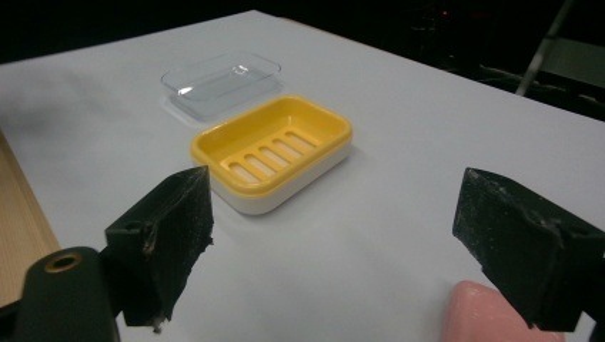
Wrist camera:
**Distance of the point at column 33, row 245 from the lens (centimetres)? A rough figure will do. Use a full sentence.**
Relative to the camera, the point at column 33, row 245 sits at a depth of 22 centimetres.

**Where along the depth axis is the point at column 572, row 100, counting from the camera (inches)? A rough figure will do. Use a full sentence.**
The range from the camera to the point at column 572, row 100 is 63 inches.

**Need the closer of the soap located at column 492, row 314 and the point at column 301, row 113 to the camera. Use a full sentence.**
Comparing how far the soap located at column 492, row 314 and the point at column 301, row 113 are from the camera, the nearer is the soap located at column 492, row 314.

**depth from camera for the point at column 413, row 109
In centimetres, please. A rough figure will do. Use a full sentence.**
Along the camera's viewing axis, the point at column 413, row 109 is 38 centimetres out.

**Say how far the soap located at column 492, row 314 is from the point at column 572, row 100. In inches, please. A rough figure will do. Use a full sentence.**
distance from the soap located at column 492, row 314 to the point at column 572, row 100 is roughly 78 inches

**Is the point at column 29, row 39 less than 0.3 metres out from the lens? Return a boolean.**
False

